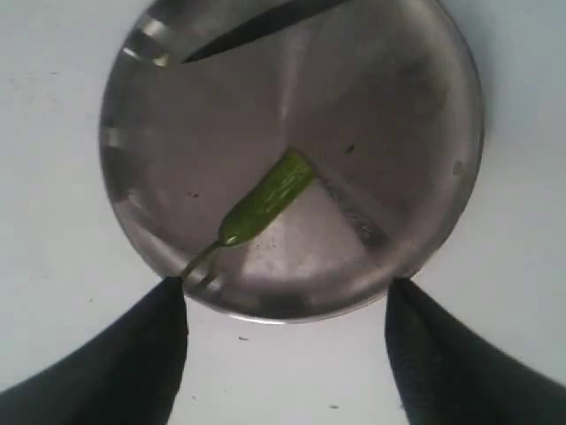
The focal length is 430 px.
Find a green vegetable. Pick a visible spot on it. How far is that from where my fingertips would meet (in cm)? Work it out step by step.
Where the fingertips would meet: at (287, 309), depth ≈ 12.0 cm
Green vegetable: at (292, 174), depth ≈ 28.5 cm
Forward = object depth − fingertip depth = 28.5 − 12.0 = 16.5 cm
Right of the fingertips ≈ 0.6 cm
Down from the fingertips ≈ -4.4 cm
Straight-line distance = √(forward² + right² + down²) = √(16.5² + 0.6² + (-4.4)²) = 17.1 cm
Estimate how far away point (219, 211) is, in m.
0.309
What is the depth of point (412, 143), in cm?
28.5
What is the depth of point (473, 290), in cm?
27.5
